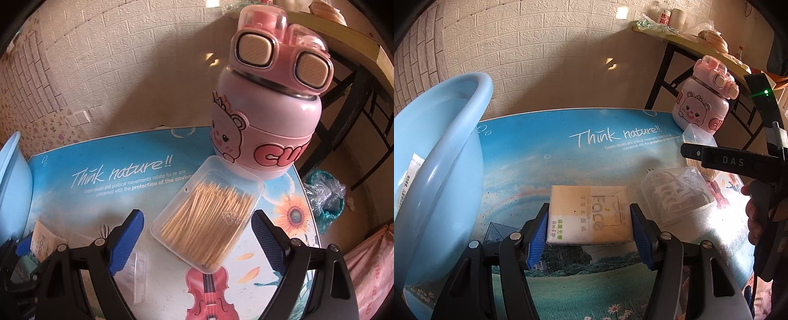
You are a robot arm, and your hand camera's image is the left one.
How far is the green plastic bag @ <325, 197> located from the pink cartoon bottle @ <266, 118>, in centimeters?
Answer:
55.6 cm
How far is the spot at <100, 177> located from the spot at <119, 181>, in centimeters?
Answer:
3.1 cm
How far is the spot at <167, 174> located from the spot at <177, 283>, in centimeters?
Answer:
11.3 cm
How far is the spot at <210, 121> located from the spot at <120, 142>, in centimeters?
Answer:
67.1 cm
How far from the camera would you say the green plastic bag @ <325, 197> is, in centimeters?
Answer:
40.8 cm
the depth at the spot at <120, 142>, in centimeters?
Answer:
19.9 cm
